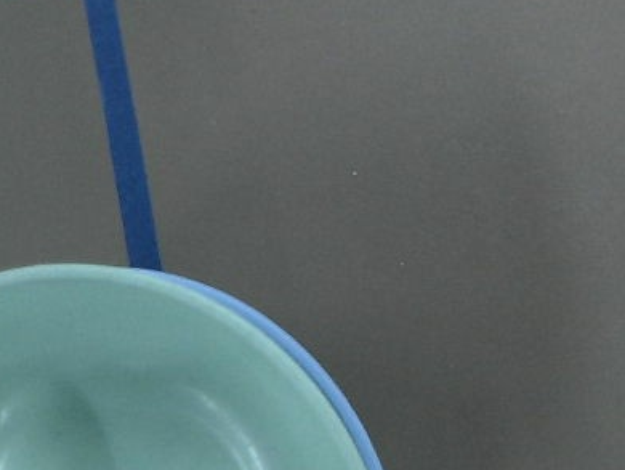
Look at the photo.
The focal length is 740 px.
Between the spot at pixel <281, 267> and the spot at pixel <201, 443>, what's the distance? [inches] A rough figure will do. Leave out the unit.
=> 2
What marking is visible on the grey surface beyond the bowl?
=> A straight blue stripe
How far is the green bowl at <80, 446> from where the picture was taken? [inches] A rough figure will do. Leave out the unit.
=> 8
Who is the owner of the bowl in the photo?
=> The owner of the bowl cannot be determined from the photo.
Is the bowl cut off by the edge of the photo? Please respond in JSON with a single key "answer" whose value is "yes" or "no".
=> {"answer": "yes"}
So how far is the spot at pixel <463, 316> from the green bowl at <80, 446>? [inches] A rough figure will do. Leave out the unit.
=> 4
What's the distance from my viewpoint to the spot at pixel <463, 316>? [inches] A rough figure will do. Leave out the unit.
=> 9
